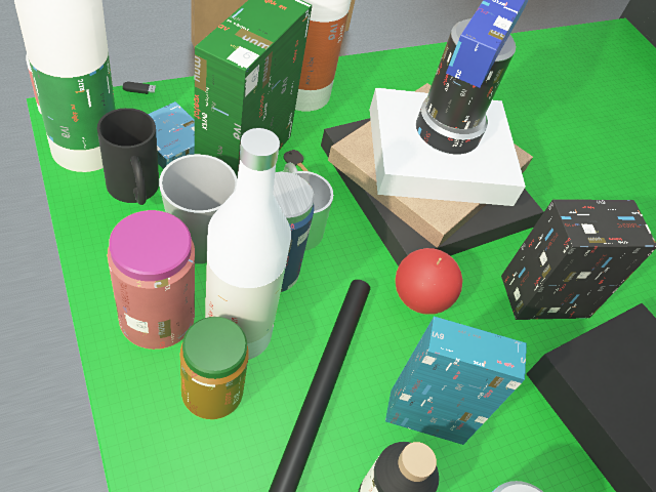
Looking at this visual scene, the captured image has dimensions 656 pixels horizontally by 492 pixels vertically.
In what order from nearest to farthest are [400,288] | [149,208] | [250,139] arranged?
[250,139], [400,288], [149,208]

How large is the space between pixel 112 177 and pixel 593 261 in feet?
1.860

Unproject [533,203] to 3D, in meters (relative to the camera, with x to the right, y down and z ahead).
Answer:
(0.276, -0.057, 0.898)

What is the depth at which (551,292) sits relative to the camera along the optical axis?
0.775 m

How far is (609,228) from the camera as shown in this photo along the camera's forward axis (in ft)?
2.373

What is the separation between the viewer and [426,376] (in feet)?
2.026

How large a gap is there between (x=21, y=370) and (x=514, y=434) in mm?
1011

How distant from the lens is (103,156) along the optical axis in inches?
30.75

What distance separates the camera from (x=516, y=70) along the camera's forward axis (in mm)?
1129

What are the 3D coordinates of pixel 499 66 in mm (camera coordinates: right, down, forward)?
(188, -197, 730)

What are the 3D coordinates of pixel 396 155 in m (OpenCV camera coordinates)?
(0.083, -0.111, 0.812)

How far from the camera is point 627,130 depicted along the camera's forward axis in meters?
1.080

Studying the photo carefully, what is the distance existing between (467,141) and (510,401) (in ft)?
1.016

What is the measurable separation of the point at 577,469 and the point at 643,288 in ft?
0.952

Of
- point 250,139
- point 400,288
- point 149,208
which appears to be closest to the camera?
point 250,139

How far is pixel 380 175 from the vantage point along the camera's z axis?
0.813 meters

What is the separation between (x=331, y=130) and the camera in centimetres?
91.8

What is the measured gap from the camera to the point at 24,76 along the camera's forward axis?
1.805 m

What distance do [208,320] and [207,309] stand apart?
5.7 centimetres

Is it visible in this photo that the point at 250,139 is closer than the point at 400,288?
Yes

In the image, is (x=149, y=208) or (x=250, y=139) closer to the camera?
(x=250, y=139)

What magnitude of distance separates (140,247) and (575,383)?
0.478 metres
